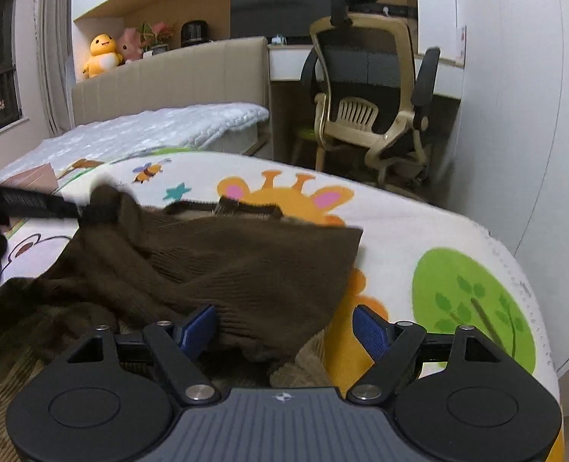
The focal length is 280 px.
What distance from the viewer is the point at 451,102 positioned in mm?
1066

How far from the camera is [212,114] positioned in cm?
96.6

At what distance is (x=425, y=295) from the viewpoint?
20.4 cm

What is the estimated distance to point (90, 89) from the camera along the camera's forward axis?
52.45 inches

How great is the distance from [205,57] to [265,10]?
0.526 meters

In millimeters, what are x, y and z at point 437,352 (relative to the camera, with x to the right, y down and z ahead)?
(52, 40, 78)

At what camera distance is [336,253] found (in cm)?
19.6

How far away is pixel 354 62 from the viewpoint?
1.039 m

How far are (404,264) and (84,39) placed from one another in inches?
91.98

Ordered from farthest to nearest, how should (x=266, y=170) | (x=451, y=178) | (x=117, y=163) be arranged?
(x=451, y=178), (x=117, y=163), (x=266, y=170)

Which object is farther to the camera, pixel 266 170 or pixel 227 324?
pixel 266 170

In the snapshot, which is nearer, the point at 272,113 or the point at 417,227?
the point at 417,227

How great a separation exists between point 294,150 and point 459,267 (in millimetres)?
1493

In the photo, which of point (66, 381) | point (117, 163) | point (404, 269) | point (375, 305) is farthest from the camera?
point (117, 163)

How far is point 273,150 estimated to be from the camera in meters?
1.399

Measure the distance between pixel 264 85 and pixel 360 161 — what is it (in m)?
0.579

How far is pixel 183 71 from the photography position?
46.62 inches

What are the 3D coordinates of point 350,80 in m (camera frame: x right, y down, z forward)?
(0.288, -0.659, 1.085)

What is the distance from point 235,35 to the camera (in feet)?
4.431

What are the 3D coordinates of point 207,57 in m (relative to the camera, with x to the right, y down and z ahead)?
(-0.363, -0.834, 1.129)

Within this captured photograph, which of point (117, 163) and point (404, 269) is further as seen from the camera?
point (117, 163)

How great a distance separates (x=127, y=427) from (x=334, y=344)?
14.2 cm

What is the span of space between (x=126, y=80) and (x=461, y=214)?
1837 mm
